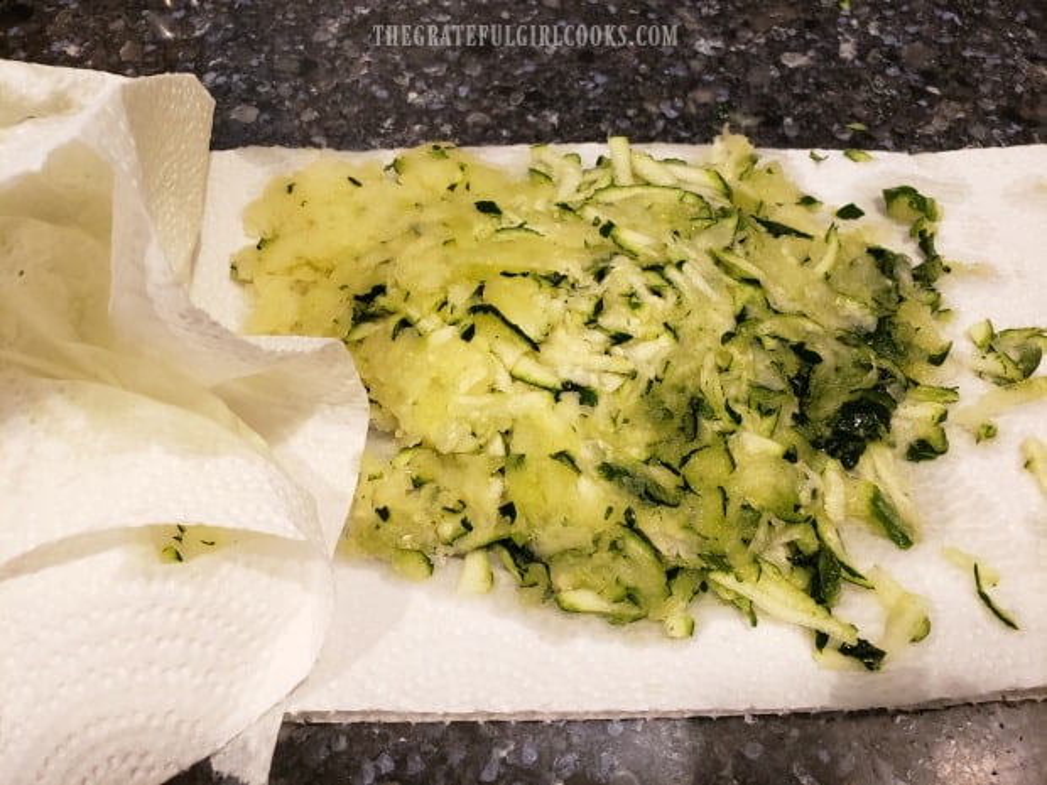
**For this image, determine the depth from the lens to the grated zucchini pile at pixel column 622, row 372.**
40.0 cm

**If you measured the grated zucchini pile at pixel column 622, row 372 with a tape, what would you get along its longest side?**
20.0 cm

